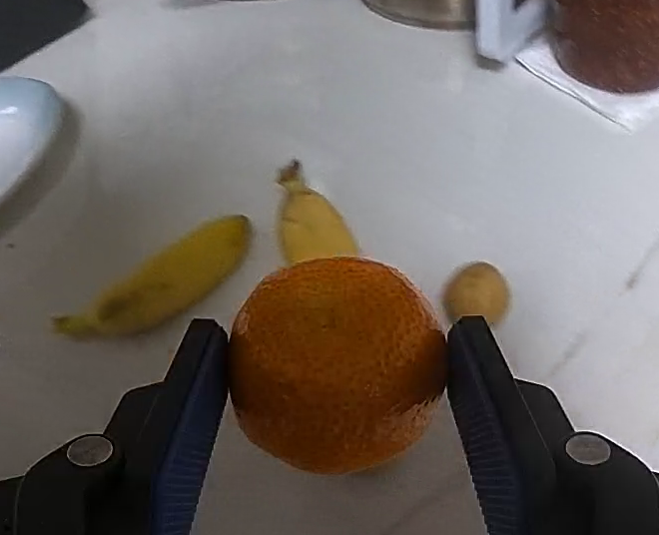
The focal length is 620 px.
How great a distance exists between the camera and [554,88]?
1.156ft

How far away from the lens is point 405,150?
329mm

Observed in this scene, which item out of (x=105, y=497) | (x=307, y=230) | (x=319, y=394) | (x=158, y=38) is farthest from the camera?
(x=158, y=38)

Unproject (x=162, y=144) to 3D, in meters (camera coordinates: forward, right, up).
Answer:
(0.360, -0.102, 0.073)

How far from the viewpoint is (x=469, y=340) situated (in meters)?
0.113

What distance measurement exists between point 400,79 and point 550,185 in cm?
13.1

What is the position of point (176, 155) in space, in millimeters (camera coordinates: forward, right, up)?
(349, -90, 64)

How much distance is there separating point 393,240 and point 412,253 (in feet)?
0.040

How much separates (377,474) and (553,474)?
140 millimetres

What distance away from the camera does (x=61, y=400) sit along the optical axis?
9.56 inches

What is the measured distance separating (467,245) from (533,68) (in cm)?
15.8

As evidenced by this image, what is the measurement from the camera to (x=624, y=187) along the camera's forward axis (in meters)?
0.288

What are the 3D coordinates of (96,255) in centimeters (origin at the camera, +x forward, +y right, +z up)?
(30.0, -11.9, 0.4)

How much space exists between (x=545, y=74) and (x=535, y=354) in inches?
8.05

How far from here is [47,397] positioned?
244 mm

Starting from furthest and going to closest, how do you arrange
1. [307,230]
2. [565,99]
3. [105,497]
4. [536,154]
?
[565,99]
[536,154]
[307,230]
[105,497]

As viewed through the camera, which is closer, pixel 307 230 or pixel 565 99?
pixel 307 230

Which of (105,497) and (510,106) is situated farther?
(510,106)

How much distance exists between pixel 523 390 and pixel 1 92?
16.98 inches

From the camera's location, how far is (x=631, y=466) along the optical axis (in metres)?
0.076

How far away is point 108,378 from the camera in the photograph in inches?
9.79

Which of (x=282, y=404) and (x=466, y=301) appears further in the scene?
(x=466, y=301)

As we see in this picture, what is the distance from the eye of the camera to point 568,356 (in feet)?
0.758
